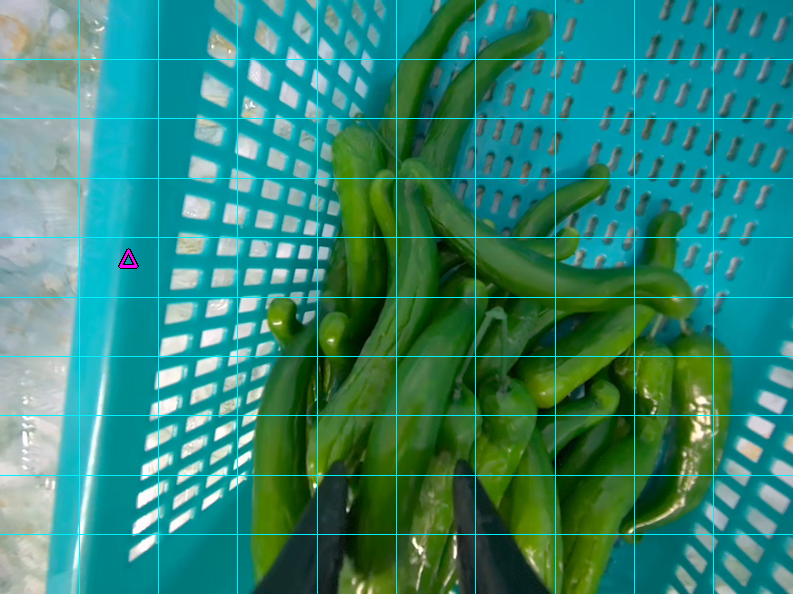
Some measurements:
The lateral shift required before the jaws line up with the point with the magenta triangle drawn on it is 6.8 centimeters to the left.
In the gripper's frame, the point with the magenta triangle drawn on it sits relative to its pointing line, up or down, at 5.7 centimeters up.
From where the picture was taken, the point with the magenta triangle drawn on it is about 8.5 centimeters away.
